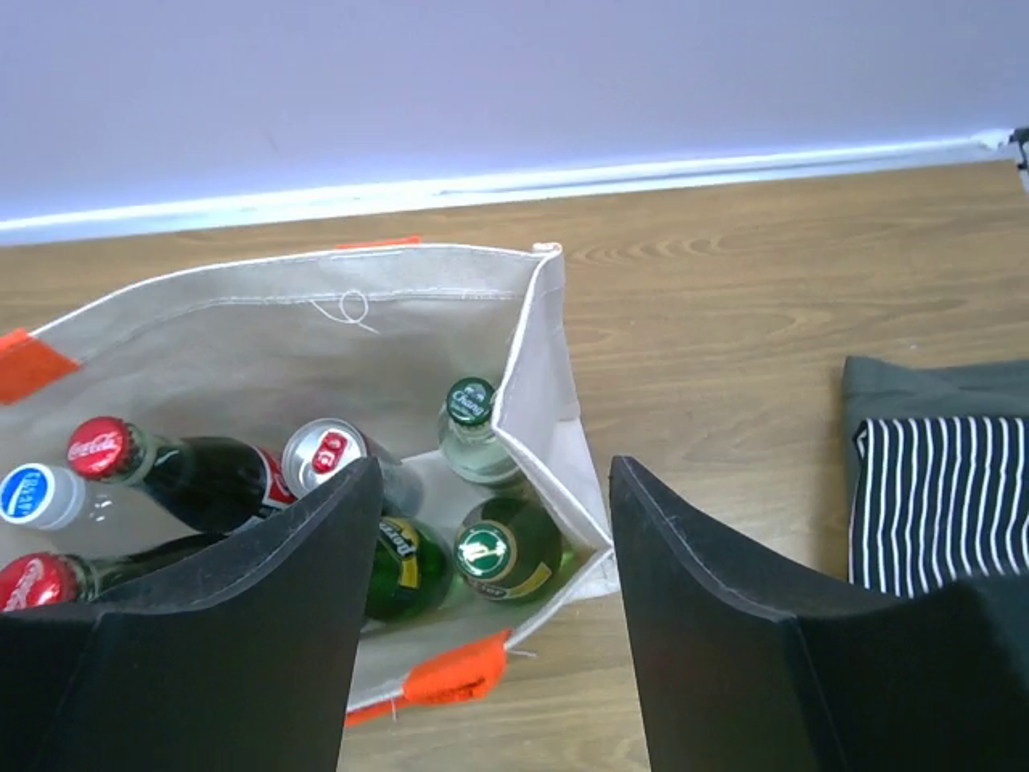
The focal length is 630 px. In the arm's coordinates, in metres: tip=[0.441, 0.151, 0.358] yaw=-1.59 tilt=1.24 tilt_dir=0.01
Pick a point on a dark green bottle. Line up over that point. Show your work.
Dark green bottle: at (412, 571)
Going straight down, the gripper lands at: (548, 558)
Offset right in the image ~ -0.082 m
Offset up in the image ~ -0.002 m
Image right, in the arm's axes = (cos(yaw), sin(yaw)) = (cos(-1.59), sin(-1.59)) = (-0.019, -1.000)
Image up, in the arm's axes = (-sin(yaw), cos(yaw)) = (1.000, -0.019)
Move = offset right * image right + offset up * image up = -0.082 * (-0.019, -1.000) + (-0.002) * (1.000, -0.019) = (0.000, 0.082) m
Target = tip + move = (0.441, 0.151) + (0.000, 0.082) = (0.441, 0.233) m
Length of the move = sqrt(0.000**2 + 0.082**2) = 0.082 m
Lined up before the move (within 0.02 m)? 0.082 >= 0.02, so no
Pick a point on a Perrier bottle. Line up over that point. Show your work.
Perrier bottle: at (508, 547)
Going straight down, the gripper lands at: (548, 558)
Offset right in the image ~ -0.016 m
Offset up in the image ~ 0.001 m
Image right, in the arm's axes = (cos(yaw), sin(yaw)) = (cos(-1.59), sin(-1.59)) = (-0.019, -1.000)
Image up, in the arm's axes = (-sin(yaw), cos(yaw)) = (1.000, -0.019)
Move = offset right * image right + offset up * image up = -0.016 * (-0.019, -1.000) + 0.001 * (1.000, -0.019) = (0.001, 0.016) m
Target = tip + move = (0.441, 0.151) + (0.001, 0.016) = (0.442, 0.167) m
Length of the move = sqrt(0.001**2 + 0.016**2) = 0.016 m
Lined up before the move (within 0.02 m)? 0.016 < 0.02, so yes
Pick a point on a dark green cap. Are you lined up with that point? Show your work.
Dark green cap: at (470, 401)
Going straight down, the gripper lands at: (548, 558)
Offset right in the image ~ -0.038 m
Offset up in the image ~ 0.079 m
Image right, in the arm's axes = (cos(yaw), sin(yaw)) = (cos(-1.59), sin(-1.59)) = (-0.019, -1.000)
Image up, in the arm's axes = (-sin(yaw), cos(yaw)) = (1.000, -0.019)
Move = offset right * image right + offset up * image up = -0.038 * (-0.019, -1.000) + 0.079 * (1.000, -0.019) = (0.080, 0.036) m
Target = tip + move = (0.441, 0.151) + (0.080, 0.036) = (0.521, 0.187) m
Length of the move = sqrt(0.080**2 + 0.036**2) = 0.088 m
Lined up (within 0.02 m)? 0.088 >= 0.02, so no
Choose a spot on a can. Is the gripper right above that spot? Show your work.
Can: at (323, 446)
Going straight down, the gripper lands at: (548, 558)
Offset right in the image ~ -0.131 m
Offset up in the image ~ 0.068 m
Image right, in the arm's axes = (cos(yaw), sin(yaw)) = (cos(-1.59), sin(-1.59)) = (-0.019, -1.000)
Image up, in the arm's axes = (-sin(yaw), cos(yaw)) = (1.000, -0.019)
Move = offset right * image right + offset up * image up = -0.131 * (-0.019, -1.000) + 0.068 * (1.000, -0.019) = (0.070, 0.130) m
Target = tip + move = (0.441, 0.151) + (0.070, 0.130) = (0.511, 0.281) m
Length of the move = sqrt(0.070**2 + 0.130**2) = 0.148 m
Lined up (within 0.02 m)? 0.148 >= 0.02, so no
